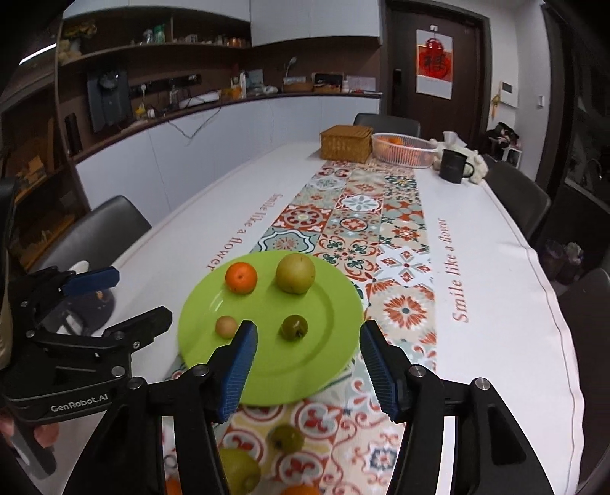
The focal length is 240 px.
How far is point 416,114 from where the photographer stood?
65.57 inches

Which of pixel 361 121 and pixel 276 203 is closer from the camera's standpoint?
pixel 276 203

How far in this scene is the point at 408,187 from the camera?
0.571m

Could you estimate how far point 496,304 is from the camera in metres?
0.269

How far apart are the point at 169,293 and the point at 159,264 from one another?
9.1 centimetres

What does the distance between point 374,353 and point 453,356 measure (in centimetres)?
20.1

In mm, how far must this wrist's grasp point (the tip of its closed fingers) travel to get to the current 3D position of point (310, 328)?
139

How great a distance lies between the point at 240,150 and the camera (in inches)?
56.90

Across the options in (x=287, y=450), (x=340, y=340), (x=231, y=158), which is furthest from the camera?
(x=231, y=158)

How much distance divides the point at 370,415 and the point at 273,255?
0.811 ft

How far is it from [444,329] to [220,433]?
0.918 feet

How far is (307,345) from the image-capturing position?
24.4 cm

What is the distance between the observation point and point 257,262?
13.15 inches

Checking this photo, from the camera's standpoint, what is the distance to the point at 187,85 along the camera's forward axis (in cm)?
116.6

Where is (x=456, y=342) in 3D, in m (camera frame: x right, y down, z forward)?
(0.181, 0.099, 0.235)

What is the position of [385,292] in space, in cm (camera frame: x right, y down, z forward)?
(10.4, 4.1, 30.4)

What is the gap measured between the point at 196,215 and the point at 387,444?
0.550m

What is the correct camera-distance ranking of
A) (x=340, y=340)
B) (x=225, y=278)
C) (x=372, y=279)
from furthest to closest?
1. (x=372, y=279)
2. (x=225, y=278)
3. (x=340, y=340)

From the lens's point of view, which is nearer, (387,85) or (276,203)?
(276,203)

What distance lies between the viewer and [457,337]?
0.787ft

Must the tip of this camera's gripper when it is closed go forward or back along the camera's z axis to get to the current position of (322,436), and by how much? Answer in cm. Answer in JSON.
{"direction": "forward", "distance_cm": 4.4}

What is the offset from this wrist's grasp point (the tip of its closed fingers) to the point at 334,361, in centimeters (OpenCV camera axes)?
(2.4, 6.1, 8.6)

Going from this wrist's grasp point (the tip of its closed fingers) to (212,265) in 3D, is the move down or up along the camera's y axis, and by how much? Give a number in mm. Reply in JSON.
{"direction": "up", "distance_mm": 31}

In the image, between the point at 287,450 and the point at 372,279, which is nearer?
the point at 287,450

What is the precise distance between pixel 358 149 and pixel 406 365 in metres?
0.752

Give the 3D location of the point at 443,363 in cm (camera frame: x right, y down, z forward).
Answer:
(15.3, 11.5, 21.8)

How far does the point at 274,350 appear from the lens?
0.793 ft
